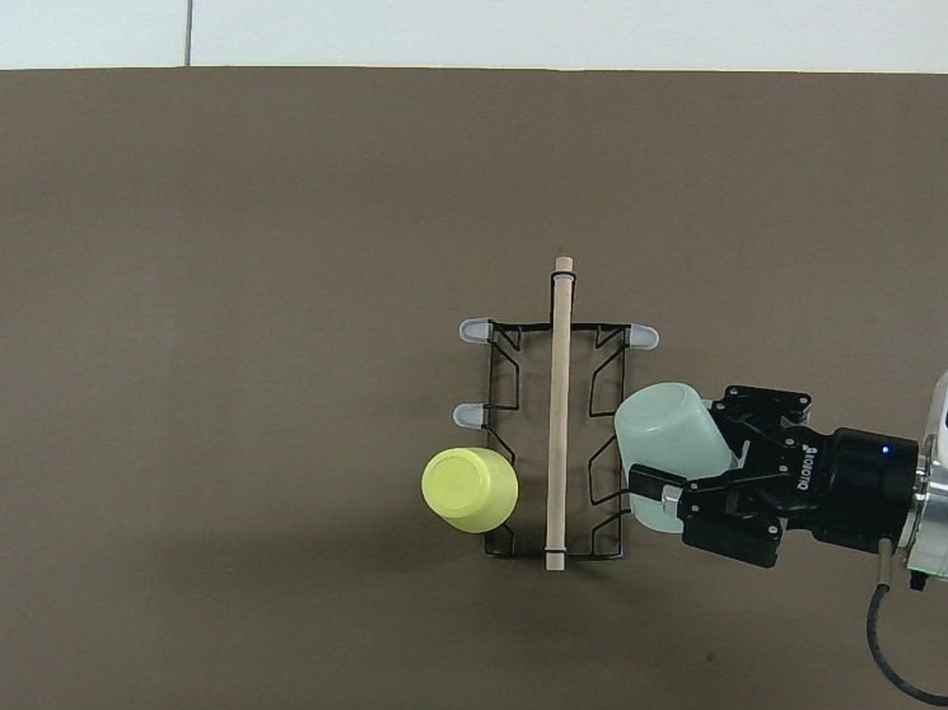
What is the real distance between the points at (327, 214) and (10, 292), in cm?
32.6
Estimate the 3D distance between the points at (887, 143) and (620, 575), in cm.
51.6
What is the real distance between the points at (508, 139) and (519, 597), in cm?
46.2
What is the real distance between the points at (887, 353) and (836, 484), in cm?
40.1
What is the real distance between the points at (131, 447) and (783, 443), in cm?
62.8
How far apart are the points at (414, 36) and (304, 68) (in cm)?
11.8
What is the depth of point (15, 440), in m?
0.852
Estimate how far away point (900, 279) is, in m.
0.878
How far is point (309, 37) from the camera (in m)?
0.910
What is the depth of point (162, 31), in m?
0.908
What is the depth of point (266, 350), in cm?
87.3
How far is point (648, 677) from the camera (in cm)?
83.2
